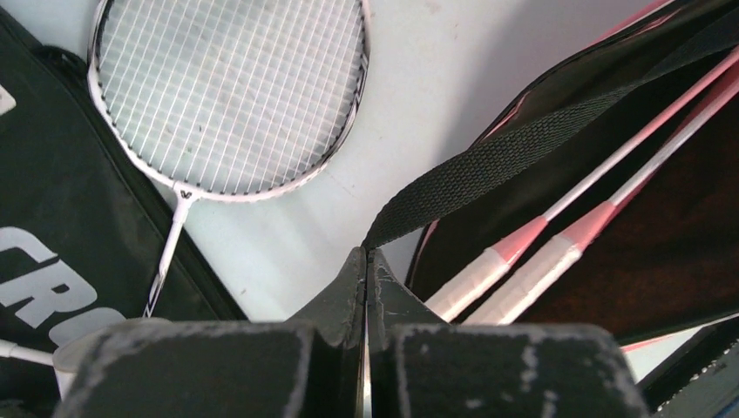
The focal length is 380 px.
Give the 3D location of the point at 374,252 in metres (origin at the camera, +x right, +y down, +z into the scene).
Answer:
(0.001, 0.015, 0.136)

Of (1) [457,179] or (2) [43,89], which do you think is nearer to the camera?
(1) [457,179]

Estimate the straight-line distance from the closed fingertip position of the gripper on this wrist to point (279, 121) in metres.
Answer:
0.196

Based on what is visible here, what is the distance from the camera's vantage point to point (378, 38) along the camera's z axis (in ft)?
1.038

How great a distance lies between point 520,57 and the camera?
0.340 m

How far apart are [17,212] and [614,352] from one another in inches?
14.41

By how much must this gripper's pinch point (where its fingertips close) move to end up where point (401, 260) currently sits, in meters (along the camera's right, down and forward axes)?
(0.028, 0.027, 0.184)

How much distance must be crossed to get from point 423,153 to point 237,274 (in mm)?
190

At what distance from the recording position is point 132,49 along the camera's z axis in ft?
0.926

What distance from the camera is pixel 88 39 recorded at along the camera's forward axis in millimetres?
277

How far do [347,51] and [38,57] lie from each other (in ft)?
0.732

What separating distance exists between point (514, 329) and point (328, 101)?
0.982 feet

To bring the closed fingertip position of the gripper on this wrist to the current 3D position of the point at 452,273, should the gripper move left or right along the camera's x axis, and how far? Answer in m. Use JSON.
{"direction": "right", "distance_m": 0.068}

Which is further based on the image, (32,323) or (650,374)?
(650,374)

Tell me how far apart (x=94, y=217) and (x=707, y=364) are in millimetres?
620

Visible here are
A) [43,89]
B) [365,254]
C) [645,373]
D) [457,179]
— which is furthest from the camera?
[645,373]

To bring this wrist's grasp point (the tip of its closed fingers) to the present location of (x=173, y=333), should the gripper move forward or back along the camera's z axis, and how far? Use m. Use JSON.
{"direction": "back", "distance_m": 0.116}

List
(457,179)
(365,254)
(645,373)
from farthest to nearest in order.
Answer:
(645,373)
(457,179)
(365,254)

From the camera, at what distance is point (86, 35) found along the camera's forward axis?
0.910ft

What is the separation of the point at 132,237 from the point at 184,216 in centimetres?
4.2

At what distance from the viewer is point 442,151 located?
335 millimetres

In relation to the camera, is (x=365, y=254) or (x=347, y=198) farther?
(x=347, y=198)

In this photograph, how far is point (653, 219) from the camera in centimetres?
27.2

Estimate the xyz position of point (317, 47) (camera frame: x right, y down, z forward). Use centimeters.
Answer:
(-4.4, -13.4, 30.7)

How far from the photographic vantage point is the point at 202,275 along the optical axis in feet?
1.005

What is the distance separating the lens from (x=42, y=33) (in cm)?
27.2

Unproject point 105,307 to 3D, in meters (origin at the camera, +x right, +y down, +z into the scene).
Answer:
(-0.209, 0.077, 0.292)
